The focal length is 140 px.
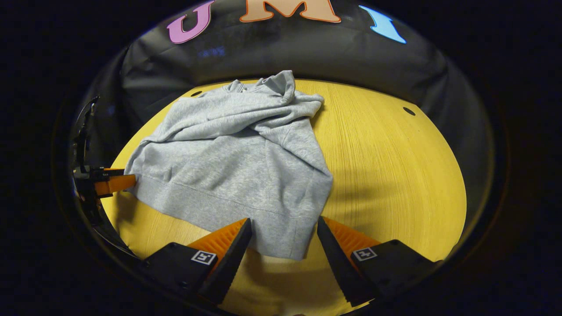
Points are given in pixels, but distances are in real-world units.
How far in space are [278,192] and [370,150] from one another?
182 mm

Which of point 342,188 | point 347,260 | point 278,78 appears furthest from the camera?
point 278,78

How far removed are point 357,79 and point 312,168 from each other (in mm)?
528

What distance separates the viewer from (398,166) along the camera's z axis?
0.19 metres

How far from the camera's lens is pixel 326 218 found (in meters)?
0.13

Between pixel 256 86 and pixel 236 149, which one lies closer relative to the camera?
pixel 236 149

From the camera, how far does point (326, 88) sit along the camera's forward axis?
1.357 feet

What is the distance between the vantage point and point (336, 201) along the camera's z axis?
16.0cm

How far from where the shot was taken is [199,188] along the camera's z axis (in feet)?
0.56

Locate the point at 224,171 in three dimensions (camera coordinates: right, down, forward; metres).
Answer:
(-0.081, 0.017, 0.190)

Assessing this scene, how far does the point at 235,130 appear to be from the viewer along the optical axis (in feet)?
0.73

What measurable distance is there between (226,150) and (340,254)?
21.2cm

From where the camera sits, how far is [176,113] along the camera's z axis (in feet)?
0.79

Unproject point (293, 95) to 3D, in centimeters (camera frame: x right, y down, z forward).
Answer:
(1.9, -11.9, 20.2)

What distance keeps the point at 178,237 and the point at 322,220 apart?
19.1 centimetres

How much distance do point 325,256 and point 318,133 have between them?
22.0cm

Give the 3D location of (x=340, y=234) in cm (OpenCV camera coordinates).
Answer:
(5.0, 7.0, 9.9)

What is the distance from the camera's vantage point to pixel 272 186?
159mm

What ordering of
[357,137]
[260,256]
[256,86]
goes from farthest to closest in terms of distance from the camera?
[256,86] > [357,137] > [260,256]

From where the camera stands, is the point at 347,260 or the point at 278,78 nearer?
the point at 347,260

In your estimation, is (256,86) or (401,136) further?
(256,86)

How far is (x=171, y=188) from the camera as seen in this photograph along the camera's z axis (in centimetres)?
16.5
